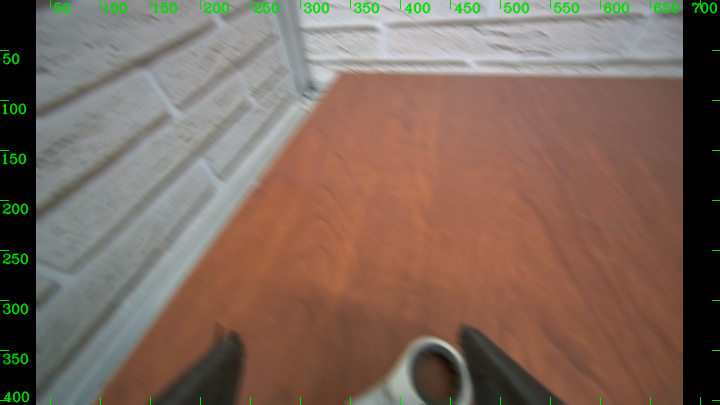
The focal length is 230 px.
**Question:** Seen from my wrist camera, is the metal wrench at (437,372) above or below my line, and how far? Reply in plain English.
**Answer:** Moving 5.4 cm down aligns it.

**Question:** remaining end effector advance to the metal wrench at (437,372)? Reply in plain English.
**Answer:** Around 1.7 cm forward.

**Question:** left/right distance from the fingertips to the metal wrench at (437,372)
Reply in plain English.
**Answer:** 4.9 cm to the right to line up with the metal wrench at (437,372).

